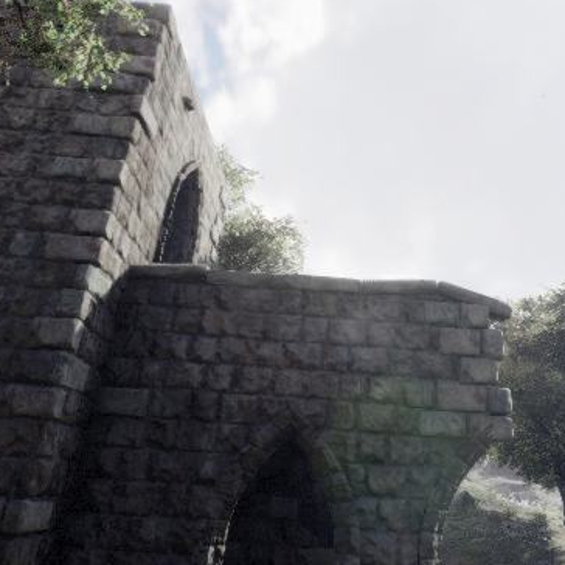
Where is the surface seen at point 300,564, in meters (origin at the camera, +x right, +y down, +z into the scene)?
(0.38, 5.04, 9.10)

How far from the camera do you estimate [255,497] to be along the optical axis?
31.6 ft

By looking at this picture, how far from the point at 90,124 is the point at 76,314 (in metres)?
3.07

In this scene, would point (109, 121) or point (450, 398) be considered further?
point (109, 121)

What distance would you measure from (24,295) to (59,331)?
30.7 inches

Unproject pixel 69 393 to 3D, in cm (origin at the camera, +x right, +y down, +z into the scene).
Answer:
(-267, 141, 686)

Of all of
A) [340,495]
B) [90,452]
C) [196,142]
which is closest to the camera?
[340,495]

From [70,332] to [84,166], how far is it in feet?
8.39

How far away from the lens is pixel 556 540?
22.0m

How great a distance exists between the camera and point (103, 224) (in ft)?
24.1

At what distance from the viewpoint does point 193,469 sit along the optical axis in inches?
281

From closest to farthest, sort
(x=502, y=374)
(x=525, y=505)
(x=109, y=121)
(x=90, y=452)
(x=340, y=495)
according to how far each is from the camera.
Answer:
(x=340, y=495), (x=90, y=452), (x=109, y=121), (x=502, y=374), (x=525, y=505)

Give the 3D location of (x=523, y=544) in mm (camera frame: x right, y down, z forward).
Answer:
(10110, 10889, 19831)

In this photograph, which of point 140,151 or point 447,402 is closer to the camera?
point 447,402

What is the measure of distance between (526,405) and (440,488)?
959 cm

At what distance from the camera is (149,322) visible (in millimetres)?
8004

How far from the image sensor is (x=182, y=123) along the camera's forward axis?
1017 cm

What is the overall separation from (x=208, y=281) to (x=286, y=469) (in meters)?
4.34

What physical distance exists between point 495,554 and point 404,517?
15.4m

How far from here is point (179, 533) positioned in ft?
22.5

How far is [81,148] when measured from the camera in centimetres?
794

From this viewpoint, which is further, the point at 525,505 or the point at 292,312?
the point at 525,505

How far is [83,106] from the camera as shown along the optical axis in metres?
8.25
